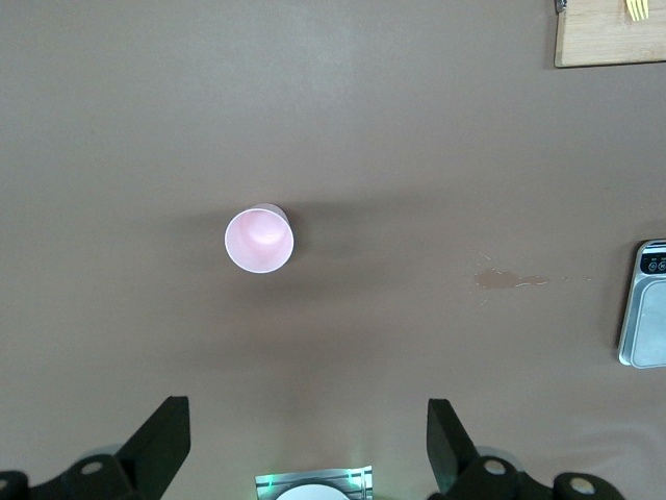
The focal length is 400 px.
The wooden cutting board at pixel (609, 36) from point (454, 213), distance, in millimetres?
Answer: 272 millimetres.
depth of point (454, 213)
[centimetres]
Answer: 54.7 centimetres.
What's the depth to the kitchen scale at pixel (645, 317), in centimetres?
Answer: 58.6 centimetres.
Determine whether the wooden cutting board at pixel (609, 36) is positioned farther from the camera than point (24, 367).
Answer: No.
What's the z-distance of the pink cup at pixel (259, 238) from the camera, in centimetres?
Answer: 53.2 centimetres.
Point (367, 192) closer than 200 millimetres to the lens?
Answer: No.
